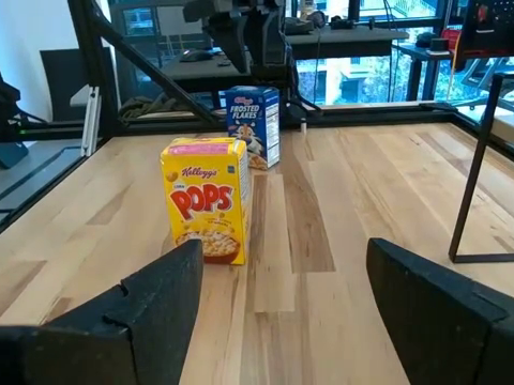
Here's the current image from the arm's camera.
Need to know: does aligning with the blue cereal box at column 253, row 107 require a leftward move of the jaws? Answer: Yes.
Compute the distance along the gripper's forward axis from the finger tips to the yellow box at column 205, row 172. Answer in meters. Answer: Roughly 0.207 meters.
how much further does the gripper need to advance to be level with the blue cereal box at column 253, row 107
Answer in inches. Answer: Roughly 17.5 inches.
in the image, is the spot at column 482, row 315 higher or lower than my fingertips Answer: Lower.
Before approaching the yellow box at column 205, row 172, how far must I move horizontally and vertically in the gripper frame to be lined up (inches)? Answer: Left 2.3 inches, then down 1.5 inches.
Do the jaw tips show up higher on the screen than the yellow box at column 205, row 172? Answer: No.
